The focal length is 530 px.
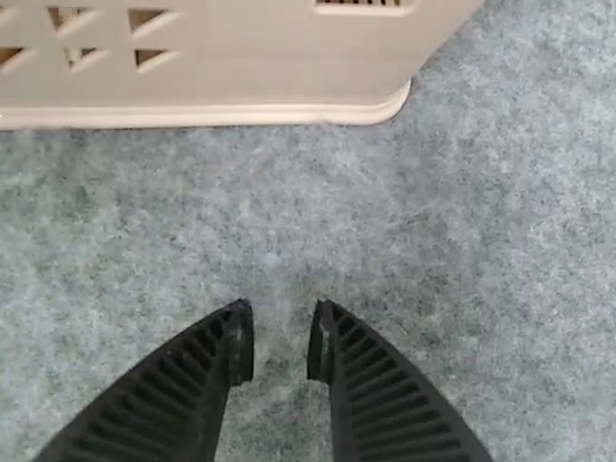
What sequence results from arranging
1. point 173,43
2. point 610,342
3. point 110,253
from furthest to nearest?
point 610,342
point 110,253
point 173,43

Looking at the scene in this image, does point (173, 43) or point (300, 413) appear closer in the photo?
point (173, 43)

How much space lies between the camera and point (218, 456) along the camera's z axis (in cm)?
13.8

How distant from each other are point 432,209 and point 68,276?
10.8cm

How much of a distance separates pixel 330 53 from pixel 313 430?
9.9cm

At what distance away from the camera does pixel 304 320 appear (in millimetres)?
151

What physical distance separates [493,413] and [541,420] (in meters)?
0.016

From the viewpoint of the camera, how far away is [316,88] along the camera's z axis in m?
0.149

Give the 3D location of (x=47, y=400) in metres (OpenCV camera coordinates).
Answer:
(-0.065, 0.043, 0.131)

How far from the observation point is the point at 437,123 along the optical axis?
6.93 inches

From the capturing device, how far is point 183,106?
150 mm

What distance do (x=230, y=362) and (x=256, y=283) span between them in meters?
0.038

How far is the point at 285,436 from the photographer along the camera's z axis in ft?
0.468

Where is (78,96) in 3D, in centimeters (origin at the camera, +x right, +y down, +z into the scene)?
(-6.0, -3.5, 13.8)

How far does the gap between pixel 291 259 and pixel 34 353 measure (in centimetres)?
7.2

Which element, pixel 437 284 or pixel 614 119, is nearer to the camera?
pixel 437 284

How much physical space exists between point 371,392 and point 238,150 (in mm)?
86

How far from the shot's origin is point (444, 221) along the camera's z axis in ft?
0.552

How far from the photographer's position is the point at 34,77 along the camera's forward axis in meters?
0.126

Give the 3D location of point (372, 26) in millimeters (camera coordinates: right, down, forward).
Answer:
(15, -47, 122)

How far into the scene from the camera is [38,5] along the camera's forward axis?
10.0 cm

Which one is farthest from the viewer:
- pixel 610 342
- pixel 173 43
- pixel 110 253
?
pixel 610 342

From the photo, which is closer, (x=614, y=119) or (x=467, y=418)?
(x=467, y=418)
